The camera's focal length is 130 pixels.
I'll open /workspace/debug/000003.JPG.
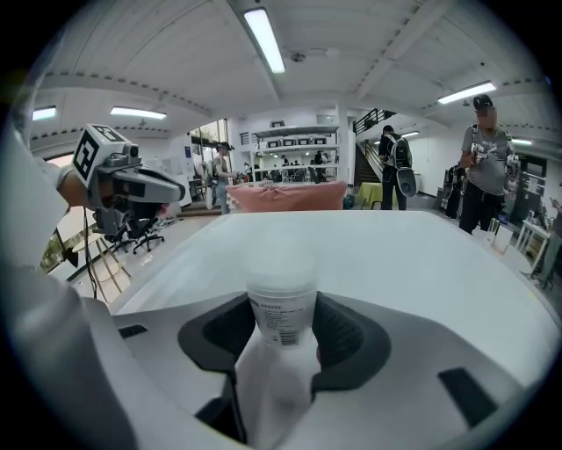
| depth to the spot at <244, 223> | 374 millimetres |
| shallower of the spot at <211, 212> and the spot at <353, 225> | The spot at <353, 225> |
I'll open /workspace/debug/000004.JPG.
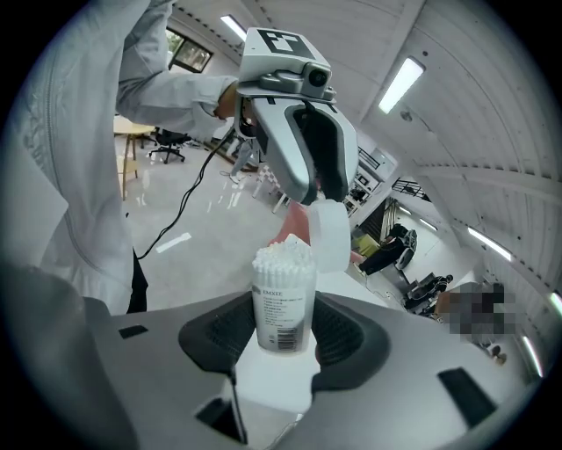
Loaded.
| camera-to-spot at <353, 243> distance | 3568 millimetres |
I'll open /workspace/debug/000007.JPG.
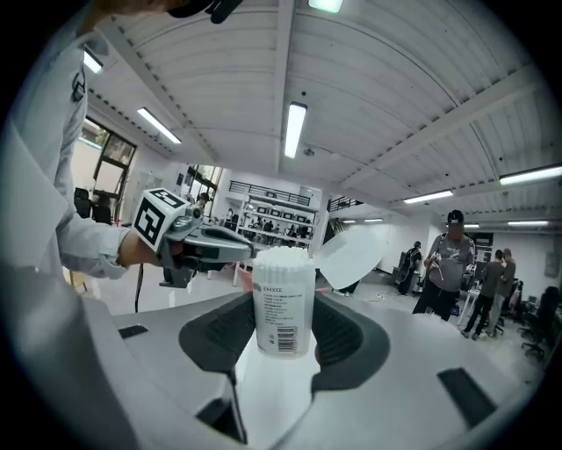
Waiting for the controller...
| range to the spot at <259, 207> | 3585 millimetres |
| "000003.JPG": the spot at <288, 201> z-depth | 571 millimetres |
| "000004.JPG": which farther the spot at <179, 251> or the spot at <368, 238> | The spot at <368, 238> |
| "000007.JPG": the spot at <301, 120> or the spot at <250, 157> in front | The spot at <301, 120> |
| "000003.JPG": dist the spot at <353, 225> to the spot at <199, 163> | 7282 millimetres |
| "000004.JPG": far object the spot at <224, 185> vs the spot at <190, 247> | The spot at <224, 185> |
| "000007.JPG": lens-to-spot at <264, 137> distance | 2640 millimetres |
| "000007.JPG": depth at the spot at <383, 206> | 4126 millimetres |
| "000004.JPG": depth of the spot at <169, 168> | 1991 millimetres |
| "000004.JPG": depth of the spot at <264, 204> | 2953 millimetres |
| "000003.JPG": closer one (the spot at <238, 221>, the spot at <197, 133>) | The spot at <238, 221> |
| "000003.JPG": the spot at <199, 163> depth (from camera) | 5450 millimetres |
